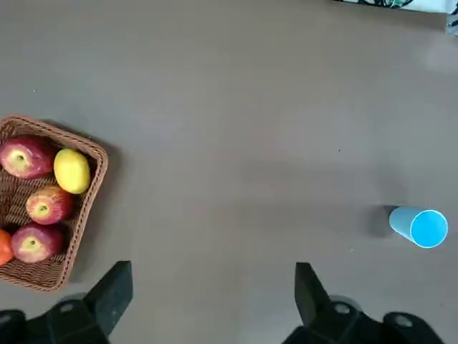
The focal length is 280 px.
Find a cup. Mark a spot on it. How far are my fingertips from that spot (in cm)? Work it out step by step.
Where the fingertips would meet: at (215, 266), depth ~ 15.6 cm
Cup: at (420, 227), depth ~ 55.6 cm
Forward = object depth - fingertip depth = 55.6 - 15.6 = 40.0 cm
Right of the fingertips ~ 39.3 cm
Down from the fingertips ~ 5.4 cm
Total distance = sqrt(forward**2 + right**2 + down**2) = sqrt(40.0**2 + 39.3**2 + 5.4**2) = 56.3 cm
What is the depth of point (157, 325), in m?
0.603
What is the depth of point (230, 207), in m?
0.589
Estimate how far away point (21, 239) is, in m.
0.486
